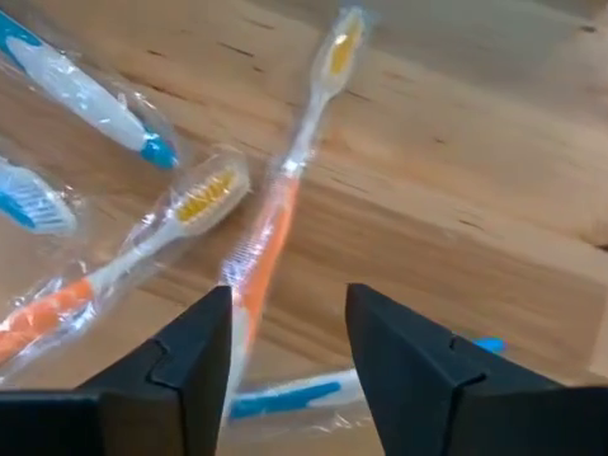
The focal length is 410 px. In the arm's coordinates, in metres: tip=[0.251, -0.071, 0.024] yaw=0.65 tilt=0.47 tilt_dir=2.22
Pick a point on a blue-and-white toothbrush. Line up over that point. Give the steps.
Blue-and-white toothbrush: at (331, 389)
Where the gripper would land: (286, 292)
Error right in the picture ≈ 0.015 m
Error up in the picture ≈ -0.033 m
Picture right, in the arm's axes = (cos(yaw), sin(yaw)) = (cos(0.65), sin(0.65)) = (0.796, 0.605)
Picture up, in the arm's axes = (-sin(yaw), cos(yaw)) = (-0.605, 0.796)
Move = error right × picture right + error up × picture up = 0.015 × (0.796, 0.605) + (-0.033) × (-0.605, 0.796) = (0.032, -0.017) m
New position = tip + move = (0.251, -0.071) + (0.032, -0.017) = (0.283, -0.088) m
Length of the move = √(0.032² + (-0.017)²) = 0.036 m
Already lined up (within 0.02 m)? 0.036 ≥ 0.02, so no
